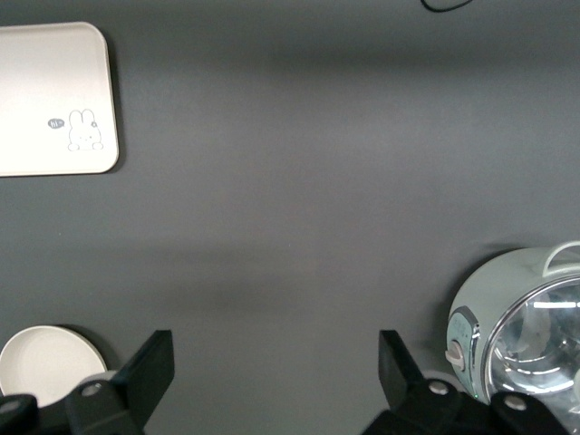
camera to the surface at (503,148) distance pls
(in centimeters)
50.7 cm
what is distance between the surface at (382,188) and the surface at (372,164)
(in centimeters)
3.9 cm
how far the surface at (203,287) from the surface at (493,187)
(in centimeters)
47.8 cm
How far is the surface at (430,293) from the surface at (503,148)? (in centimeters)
24.3 cm
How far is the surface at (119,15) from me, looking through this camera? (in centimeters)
51.9 cm
